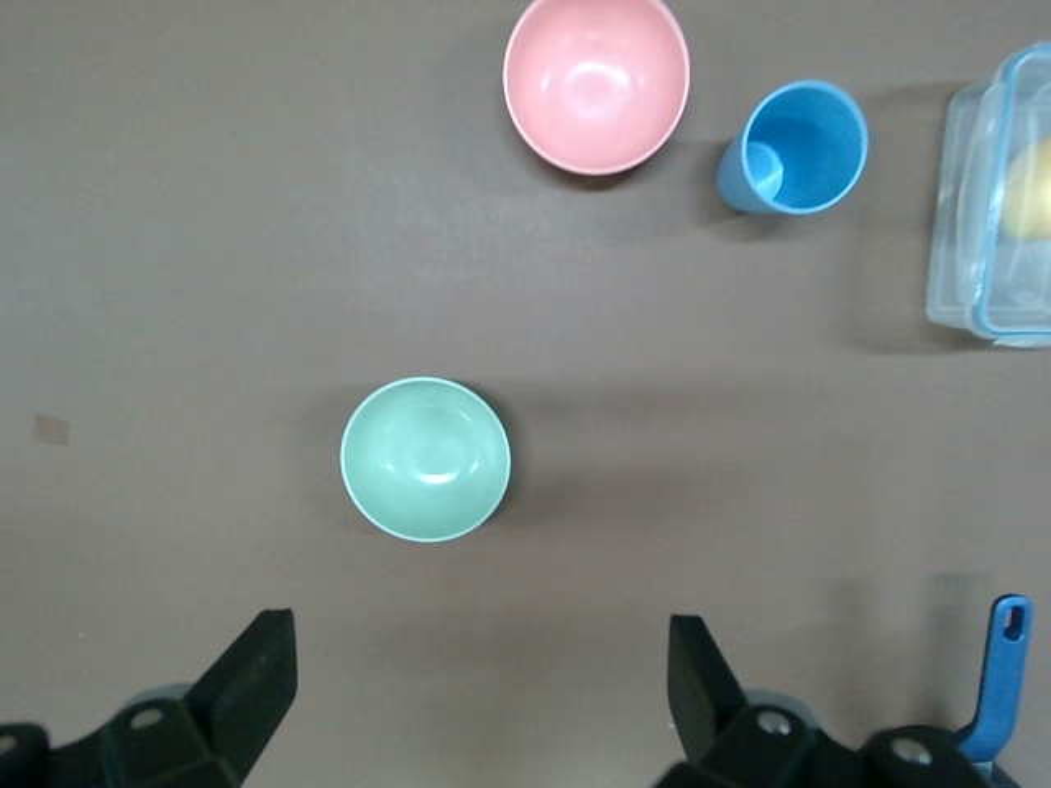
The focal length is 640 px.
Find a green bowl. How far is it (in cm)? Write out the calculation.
Pixel: (424, 455)
Endpoints: (342, 459), (509, 459)
Size in the image = 509 - 342 = 167 px
Physical size: about 13.4 cm
Depth = focal length * physical size / size in the image = 640 * 13.4 / 167 = 51.4 cm
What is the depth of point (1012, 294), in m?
0.490
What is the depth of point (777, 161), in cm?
50.7
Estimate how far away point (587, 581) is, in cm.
57.1
